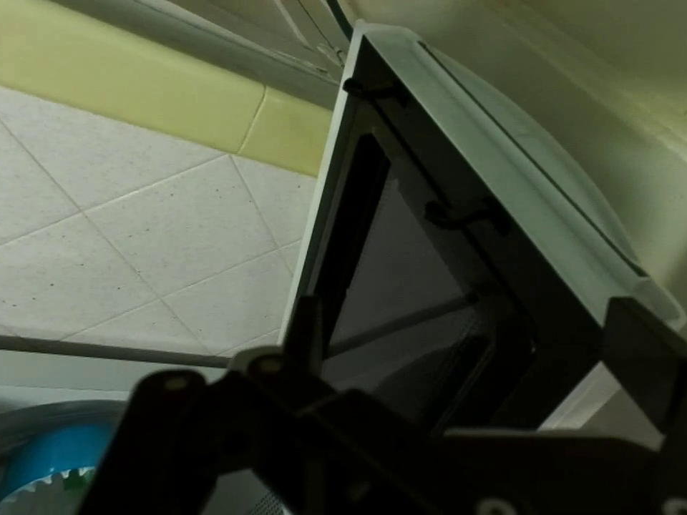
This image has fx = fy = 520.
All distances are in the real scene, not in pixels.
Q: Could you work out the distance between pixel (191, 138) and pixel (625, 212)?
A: 0.287m
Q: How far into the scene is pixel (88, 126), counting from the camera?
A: 0.327m
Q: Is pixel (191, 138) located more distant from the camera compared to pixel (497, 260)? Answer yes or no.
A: yes
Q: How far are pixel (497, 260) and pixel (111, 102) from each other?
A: 0.245m
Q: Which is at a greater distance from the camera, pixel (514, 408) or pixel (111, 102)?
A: pixel (111, 102)
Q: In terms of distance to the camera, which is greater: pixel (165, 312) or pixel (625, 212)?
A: pixel (165, 312)
